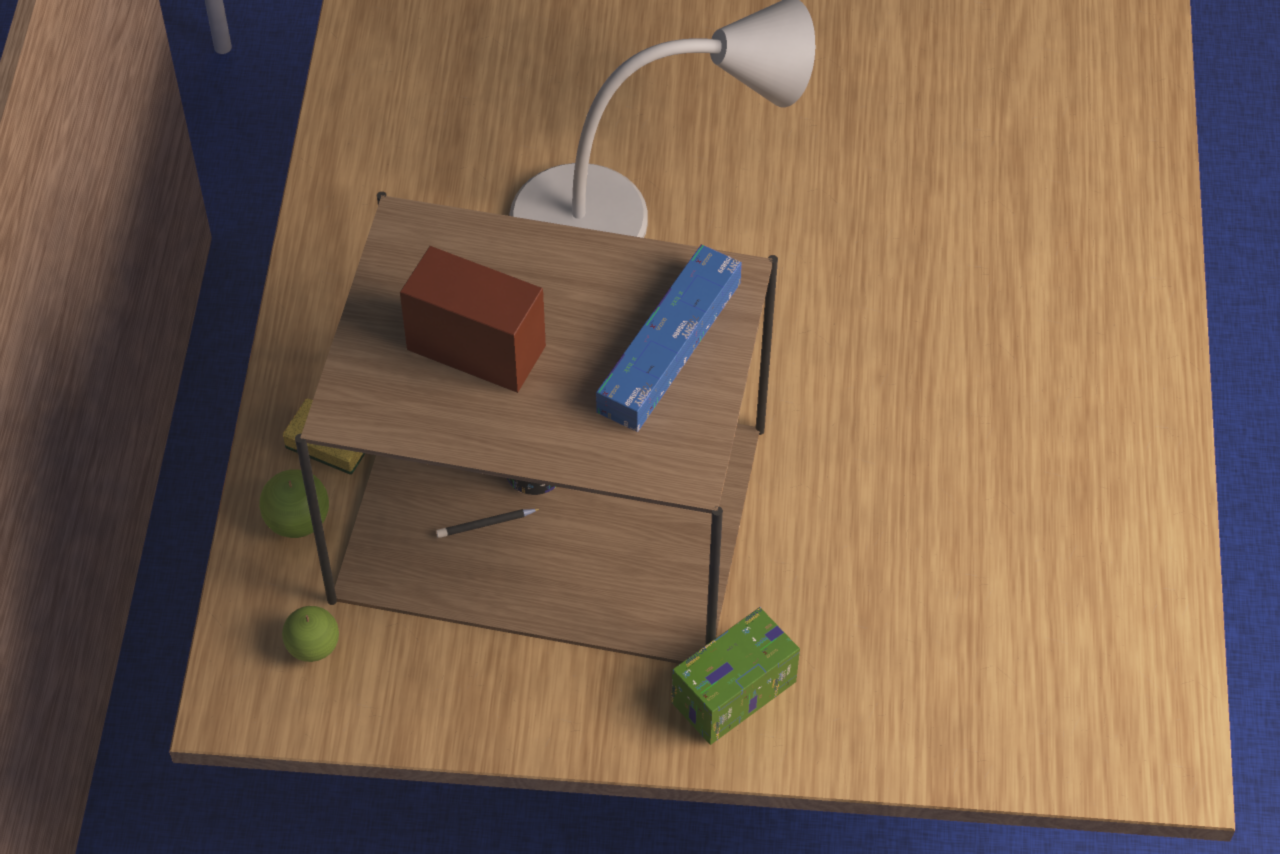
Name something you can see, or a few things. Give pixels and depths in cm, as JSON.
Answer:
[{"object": "box", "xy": [735, 675], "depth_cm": 262.7}]

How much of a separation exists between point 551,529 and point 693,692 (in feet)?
0.955

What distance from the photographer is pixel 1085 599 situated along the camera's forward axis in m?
2.766

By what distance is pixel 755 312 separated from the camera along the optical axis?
8.476ft

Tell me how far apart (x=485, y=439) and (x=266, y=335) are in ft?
1.830

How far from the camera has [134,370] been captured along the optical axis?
11.345 feet

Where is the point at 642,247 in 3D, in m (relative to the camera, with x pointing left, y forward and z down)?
(-0.003, 2.630, -0.186)

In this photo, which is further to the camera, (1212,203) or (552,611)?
(1212,203)

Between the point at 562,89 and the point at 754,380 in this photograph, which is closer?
the point at 754,380

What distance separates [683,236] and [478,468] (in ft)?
2.172

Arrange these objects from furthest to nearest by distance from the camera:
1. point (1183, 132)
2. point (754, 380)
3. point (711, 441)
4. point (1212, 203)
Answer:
point (1212, 203)
point (1183, 132)
point (754, 380)
point (711, 441)

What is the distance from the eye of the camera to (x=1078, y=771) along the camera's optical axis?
2.651 meters

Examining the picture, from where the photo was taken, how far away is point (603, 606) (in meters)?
2.751

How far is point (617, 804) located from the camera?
3.359 m

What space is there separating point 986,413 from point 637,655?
50.9 centimetres

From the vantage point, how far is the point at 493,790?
3.370 m

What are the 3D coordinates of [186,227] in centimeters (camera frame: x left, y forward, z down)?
(66.4, 371.1, -29.2)

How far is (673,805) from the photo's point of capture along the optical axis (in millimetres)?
3359
